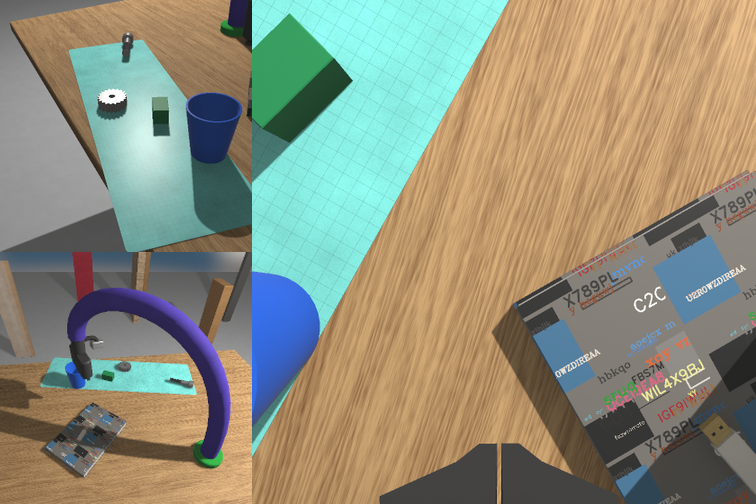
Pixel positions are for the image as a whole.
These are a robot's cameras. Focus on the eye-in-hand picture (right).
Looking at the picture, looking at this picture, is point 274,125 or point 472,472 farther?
point 274,125

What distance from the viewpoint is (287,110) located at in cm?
21.5

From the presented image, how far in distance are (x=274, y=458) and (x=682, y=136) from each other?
0.298m

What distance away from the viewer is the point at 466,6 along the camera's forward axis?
243 mm

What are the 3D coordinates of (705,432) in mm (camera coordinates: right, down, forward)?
(107, 96, 231)

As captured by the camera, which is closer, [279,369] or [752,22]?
[279,369]

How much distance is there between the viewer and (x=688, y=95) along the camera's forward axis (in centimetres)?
25.1

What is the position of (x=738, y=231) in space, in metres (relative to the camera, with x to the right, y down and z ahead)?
(0.128, -0.011, 0.235)

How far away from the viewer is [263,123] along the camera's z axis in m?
0.210

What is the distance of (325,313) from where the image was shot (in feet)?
0.801

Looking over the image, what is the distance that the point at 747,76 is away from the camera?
0.252m

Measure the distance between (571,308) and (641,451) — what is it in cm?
8.8

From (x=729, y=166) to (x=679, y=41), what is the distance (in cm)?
7.9

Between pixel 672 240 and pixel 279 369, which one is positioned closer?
pixel 279 369

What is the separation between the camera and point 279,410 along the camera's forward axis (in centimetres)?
24.5

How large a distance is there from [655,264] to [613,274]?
0.93 inches

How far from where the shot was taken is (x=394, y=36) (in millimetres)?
242
